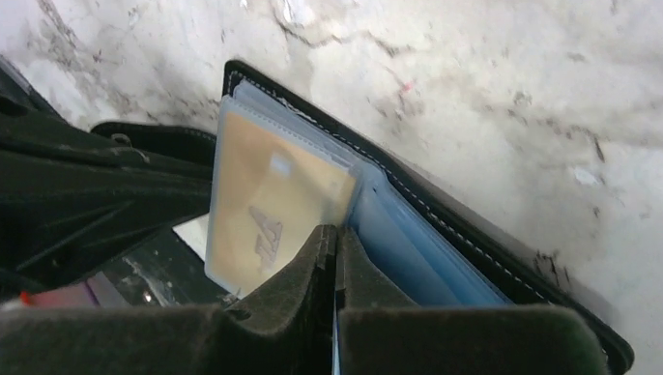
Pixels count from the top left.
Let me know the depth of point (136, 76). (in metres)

0.22

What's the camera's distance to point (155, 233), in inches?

7

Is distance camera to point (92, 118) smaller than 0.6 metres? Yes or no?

yes

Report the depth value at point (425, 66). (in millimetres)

113

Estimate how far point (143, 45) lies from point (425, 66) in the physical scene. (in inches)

6

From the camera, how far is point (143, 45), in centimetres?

21

